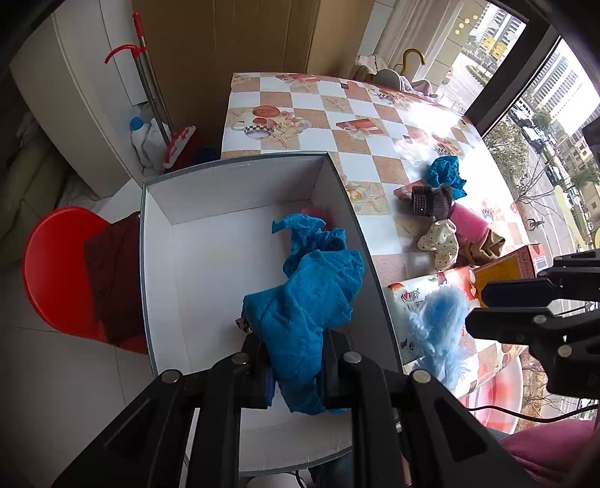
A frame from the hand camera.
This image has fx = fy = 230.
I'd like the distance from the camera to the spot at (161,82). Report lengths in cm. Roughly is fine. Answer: About 59 centimeters
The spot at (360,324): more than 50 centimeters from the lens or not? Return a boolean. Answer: False
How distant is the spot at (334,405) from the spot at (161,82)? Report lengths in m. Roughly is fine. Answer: About 1.03 meters
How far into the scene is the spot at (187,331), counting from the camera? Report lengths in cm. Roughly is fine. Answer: About 24 centimeters
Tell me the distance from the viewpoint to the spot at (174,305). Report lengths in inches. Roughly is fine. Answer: About 9 inches
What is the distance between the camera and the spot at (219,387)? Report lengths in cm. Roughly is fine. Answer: About 6 centimeters
